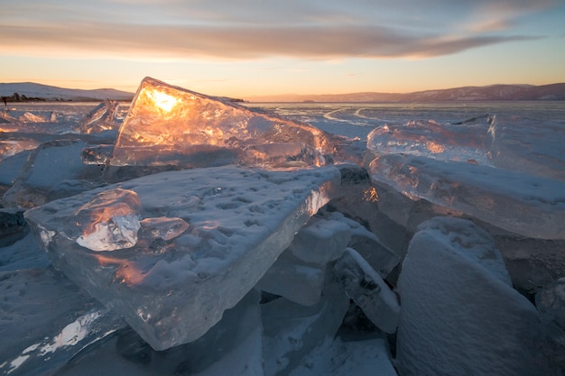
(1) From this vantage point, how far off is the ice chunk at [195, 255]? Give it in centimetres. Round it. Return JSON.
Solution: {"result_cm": 116}
